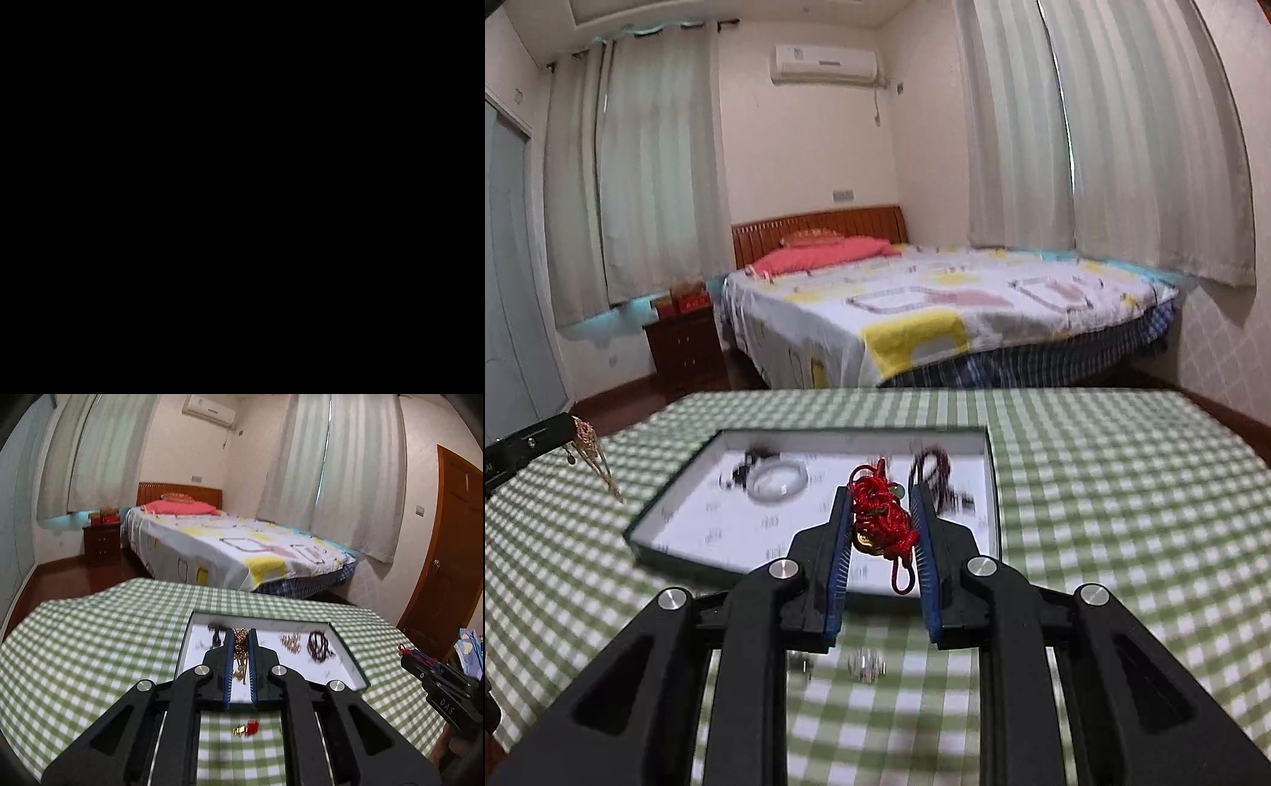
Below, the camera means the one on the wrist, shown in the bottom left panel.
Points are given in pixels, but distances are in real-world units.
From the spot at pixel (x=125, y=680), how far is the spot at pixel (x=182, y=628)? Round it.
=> approximately 17 cm
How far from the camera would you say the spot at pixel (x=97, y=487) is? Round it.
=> approximately 139 cm
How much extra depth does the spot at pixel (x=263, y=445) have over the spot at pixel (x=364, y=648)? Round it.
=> approximately 164 cm
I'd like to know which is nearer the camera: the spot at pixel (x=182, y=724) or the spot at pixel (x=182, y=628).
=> the spot at pixel (x=182, y=724)
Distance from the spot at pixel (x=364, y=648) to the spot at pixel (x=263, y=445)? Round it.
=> approximately 273 cm
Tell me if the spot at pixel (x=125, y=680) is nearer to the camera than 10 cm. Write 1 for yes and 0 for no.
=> 0
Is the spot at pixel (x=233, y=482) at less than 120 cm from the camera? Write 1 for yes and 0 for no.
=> 0
